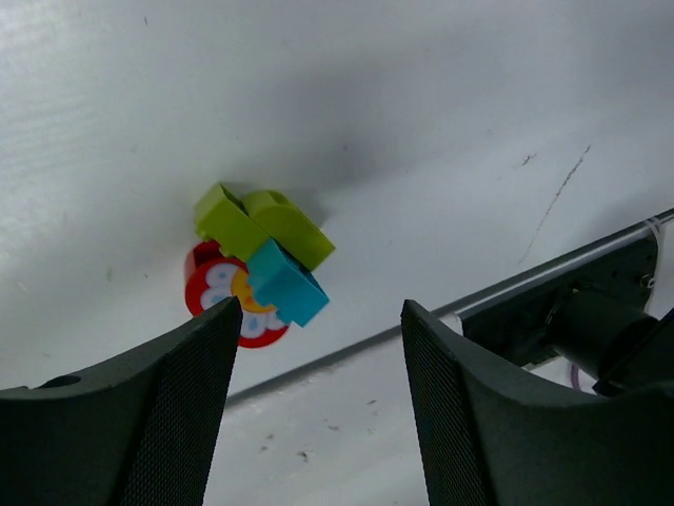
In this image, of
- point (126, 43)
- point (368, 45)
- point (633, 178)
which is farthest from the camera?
point (633, 178)

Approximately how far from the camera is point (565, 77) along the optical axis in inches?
10.52

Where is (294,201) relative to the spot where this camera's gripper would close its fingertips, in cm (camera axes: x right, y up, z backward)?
(-1.8, 4.9, -8.8)

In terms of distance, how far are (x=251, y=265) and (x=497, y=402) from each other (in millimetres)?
152

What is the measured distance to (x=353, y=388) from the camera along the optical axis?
0.992 ft

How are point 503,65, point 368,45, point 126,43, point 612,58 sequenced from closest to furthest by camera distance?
point 126,43, point 368,45, point 503,65, point 612,58

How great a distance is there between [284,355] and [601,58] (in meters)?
0.290

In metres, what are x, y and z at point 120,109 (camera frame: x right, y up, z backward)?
(-0.101, 0.069, -0.191)

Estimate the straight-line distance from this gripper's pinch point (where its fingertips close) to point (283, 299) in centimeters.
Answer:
4.8

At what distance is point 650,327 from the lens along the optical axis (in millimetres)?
285

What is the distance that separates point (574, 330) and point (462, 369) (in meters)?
0.278

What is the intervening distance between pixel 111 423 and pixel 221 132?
17.1 cm

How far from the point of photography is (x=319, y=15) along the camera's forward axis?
0.671ft

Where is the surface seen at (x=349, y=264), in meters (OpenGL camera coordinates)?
(0.009, -0.005, -0.266)

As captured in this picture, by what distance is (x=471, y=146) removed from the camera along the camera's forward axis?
263mm

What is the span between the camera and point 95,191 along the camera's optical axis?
0.201 m

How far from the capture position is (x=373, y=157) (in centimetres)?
24.3

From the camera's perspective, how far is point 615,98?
0.945ft

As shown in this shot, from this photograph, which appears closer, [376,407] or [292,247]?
[292,247]

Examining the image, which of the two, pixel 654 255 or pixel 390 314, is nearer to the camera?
pixel 390 314

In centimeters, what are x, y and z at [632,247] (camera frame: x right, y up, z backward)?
(25.1, 0.7, -34.4)

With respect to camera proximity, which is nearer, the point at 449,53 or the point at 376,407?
the point at 449,53

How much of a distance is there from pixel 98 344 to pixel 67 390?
0.618 feet

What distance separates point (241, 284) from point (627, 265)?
1.078 ft

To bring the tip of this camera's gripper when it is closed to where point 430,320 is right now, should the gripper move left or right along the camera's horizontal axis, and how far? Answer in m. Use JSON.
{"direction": "right", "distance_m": 0.033}

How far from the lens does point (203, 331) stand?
0.111m

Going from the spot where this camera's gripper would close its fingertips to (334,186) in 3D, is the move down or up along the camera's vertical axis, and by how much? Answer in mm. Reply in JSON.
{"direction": "up", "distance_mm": 58}
